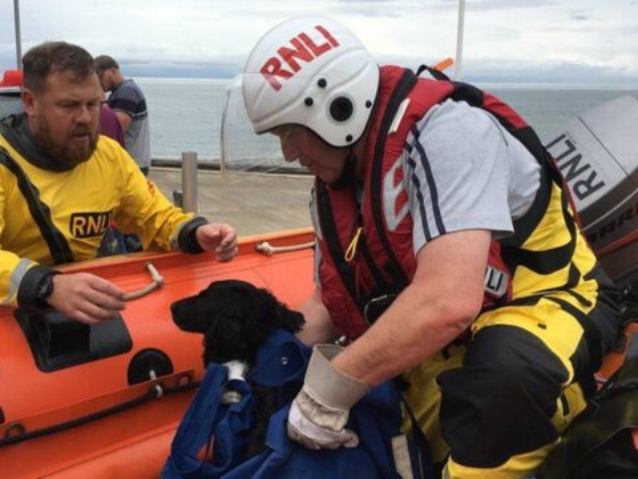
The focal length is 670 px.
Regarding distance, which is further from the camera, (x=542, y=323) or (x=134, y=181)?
(x=134, y=181)

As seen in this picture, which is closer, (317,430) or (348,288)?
(317,430)

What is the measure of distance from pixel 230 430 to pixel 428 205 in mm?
801

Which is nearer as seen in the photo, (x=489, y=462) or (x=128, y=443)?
(x=489, y=462)

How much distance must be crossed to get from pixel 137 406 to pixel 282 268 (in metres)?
0.95

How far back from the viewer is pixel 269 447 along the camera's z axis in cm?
166

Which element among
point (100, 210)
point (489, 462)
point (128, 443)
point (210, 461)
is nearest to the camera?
point (489, 462)

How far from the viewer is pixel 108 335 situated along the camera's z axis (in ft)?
7.33

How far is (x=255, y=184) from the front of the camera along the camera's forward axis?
449 inches

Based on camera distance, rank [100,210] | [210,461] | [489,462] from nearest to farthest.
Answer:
[489,462], [210,461], [100,210]

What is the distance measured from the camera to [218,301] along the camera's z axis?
202cm

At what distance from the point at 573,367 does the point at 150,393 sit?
1328 millimetres

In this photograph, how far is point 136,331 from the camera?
2.31 m

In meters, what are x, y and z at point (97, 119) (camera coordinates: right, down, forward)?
(-0.84, -0.45, 2.49)

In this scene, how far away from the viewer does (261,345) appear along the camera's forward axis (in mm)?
1935

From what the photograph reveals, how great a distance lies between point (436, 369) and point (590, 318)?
0.41 m

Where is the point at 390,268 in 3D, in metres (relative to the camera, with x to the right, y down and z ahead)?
(0.18, 0.07, 1.72)

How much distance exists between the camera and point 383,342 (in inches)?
57.4

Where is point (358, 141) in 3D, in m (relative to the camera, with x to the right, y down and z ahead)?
(0.10, -0.25, 1.70)

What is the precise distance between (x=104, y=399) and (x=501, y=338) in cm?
128

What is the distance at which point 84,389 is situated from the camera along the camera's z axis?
2106 millimetres

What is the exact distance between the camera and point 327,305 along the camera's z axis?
204 cm

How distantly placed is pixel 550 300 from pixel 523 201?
254 mm
